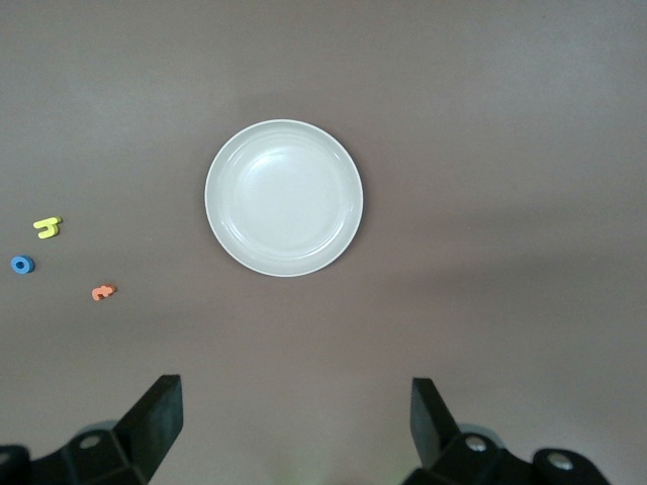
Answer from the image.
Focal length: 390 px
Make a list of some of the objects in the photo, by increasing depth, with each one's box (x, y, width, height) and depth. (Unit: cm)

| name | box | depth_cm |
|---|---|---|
| white plate | [205, 120, 158, 157] | 51.0 |
| blue ring | [11, 255, 23, 20] | 53.4 |

